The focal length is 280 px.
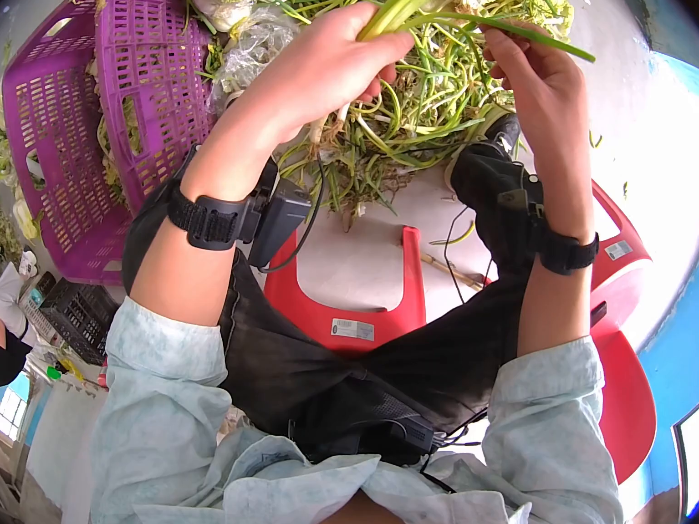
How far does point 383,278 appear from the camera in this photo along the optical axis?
0.95 metres

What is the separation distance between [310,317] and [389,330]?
146mm

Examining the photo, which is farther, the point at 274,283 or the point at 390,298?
the point at 390,298

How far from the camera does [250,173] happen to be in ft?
0.55

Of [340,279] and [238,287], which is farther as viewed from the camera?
[340,279]

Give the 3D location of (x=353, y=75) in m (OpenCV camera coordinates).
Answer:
(0.004, -0.113, 0.143)

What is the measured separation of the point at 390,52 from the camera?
151 mm

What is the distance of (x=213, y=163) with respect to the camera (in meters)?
0.14

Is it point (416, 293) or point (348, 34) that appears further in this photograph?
point (416, 293)

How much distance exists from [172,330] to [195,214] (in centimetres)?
9.4

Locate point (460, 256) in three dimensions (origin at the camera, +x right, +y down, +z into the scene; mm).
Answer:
(378, -22, 905)

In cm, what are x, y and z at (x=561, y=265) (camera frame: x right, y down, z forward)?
(17.9, 0.1, 18.7)

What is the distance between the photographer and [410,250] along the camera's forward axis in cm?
73.9

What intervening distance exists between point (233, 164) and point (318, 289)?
0.84m

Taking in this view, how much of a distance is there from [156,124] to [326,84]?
448 millimetres

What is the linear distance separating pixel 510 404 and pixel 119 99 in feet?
2.17

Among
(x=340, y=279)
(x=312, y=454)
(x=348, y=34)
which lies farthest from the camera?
(x=340, y=279)

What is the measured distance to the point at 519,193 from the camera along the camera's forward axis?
21.7 cm

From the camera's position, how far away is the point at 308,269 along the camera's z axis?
921 mm

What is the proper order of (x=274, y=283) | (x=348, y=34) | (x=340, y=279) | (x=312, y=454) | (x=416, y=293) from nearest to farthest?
(x=348, y=34), (x=312, y=454), (x=274, y=283), (x=416, y=293), (x=340, y=279)

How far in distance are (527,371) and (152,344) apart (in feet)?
1.13

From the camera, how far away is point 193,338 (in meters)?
0.20

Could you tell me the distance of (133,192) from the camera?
34.1cm
